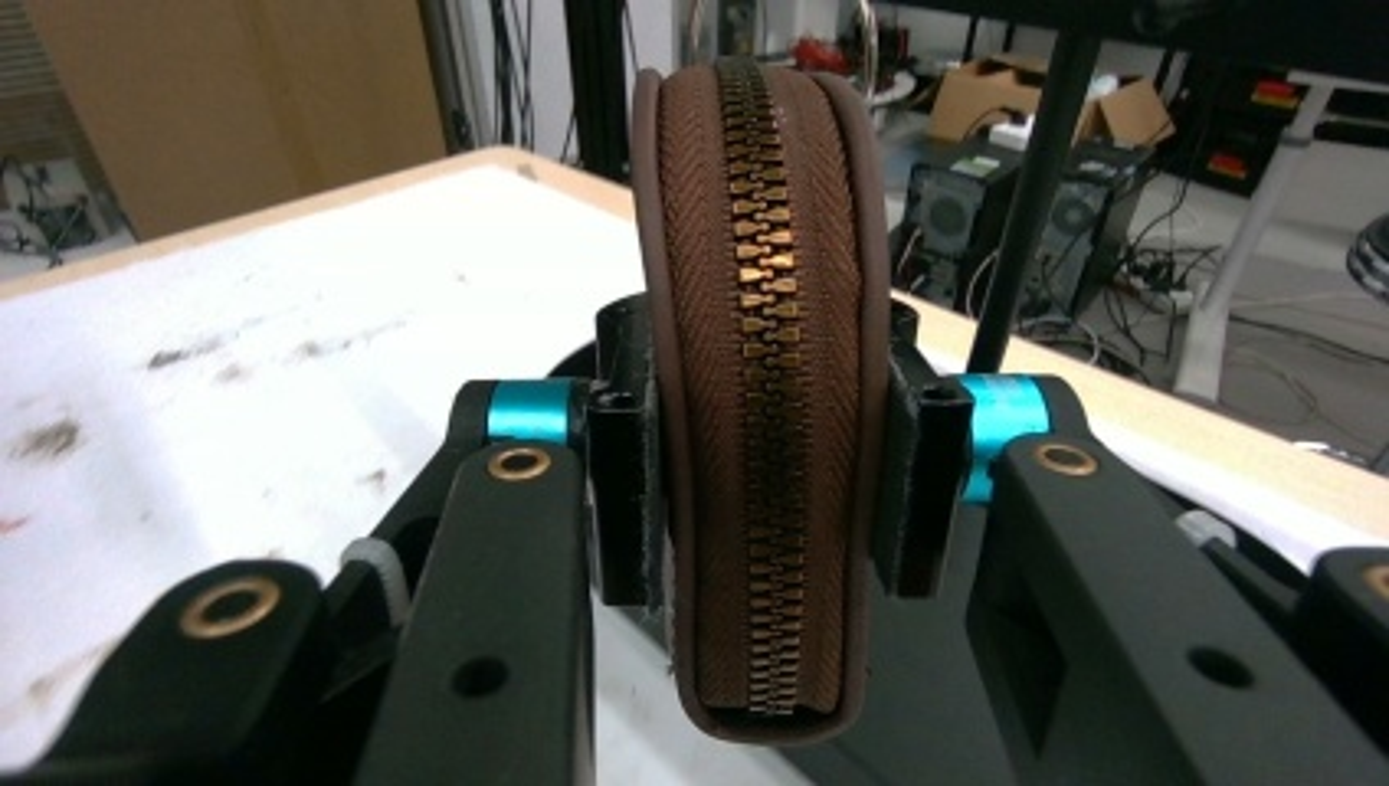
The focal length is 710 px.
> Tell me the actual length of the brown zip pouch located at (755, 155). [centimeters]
I'd guess 9.8 cm.
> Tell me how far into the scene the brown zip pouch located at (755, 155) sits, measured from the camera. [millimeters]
87 mm.
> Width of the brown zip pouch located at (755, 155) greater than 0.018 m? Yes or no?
yes
